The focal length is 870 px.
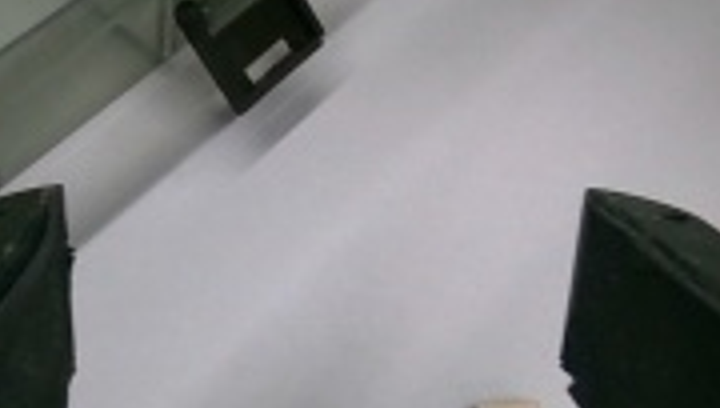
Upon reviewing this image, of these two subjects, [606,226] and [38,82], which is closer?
[606,226]

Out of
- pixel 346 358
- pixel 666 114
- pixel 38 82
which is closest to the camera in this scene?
pixel 38 82

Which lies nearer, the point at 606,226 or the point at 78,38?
the point at 606,226

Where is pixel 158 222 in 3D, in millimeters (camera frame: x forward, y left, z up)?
(172, 41, -4)

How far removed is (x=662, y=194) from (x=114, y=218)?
122 millimetres

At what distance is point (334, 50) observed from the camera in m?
0.202

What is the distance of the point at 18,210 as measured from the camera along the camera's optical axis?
0.302 ft

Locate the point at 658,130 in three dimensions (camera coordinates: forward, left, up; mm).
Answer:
(214, -69, 17)

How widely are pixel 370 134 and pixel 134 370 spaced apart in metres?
0.073

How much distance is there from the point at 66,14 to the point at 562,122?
11.6cm

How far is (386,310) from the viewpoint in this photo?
0.175m

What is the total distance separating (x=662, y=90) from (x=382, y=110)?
0.071 meters

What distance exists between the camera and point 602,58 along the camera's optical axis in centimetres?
22.0

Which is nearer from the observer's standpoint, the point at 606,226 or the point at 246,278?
the point at 606,226

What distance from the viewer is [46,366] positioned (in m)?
0.089

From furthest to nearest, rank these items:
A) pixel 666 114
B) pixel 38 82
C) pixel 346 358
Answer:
pixel 666 114 > pixel 346 358 > pixel 38 82

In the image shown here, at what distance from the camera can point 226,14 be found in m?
0.170

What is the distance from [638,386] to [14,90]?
0.358 feet

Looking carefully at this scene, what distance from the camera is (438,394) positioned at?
0.556 feet

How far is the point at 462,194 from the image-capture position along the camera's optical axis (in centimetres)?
19.2

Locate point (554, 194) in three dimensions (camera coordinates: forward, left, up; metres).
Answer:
(0.198, -0.042, 0.002)

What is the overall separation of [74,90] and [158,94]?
2.7 centimetres

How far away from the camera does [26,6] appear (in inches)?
7.38
